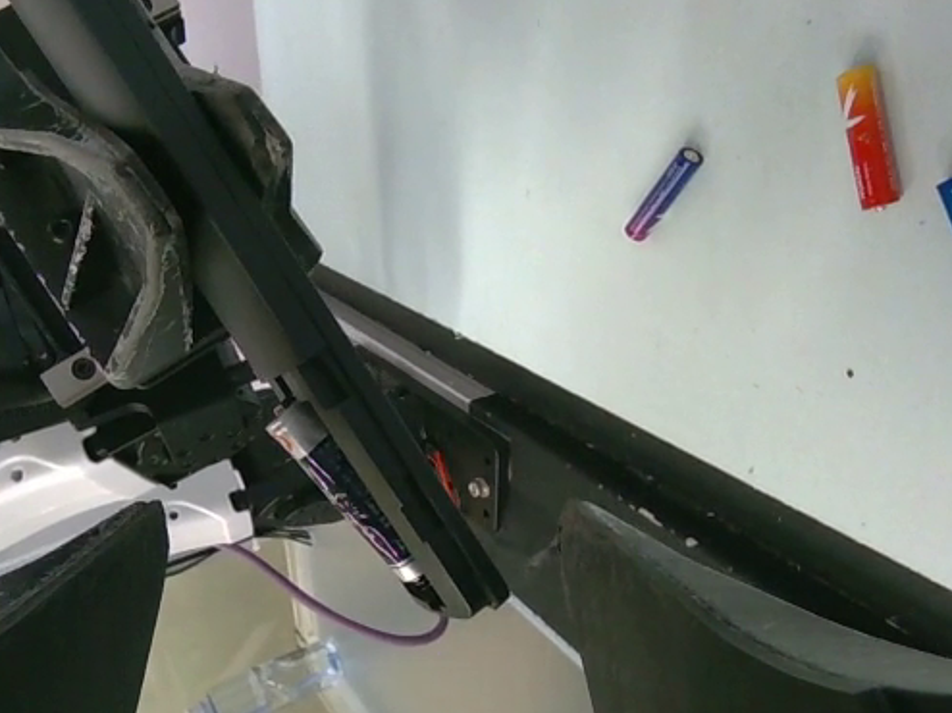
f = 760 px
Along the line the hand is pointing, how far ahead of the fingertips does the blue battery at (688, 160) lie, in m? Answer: 0.180 meters.
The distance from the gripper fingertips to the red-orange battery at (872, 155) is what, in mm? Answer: 201 millimeters.
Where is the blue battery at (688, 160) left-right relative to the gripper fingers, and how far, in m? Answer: Right: 0.125 meters.
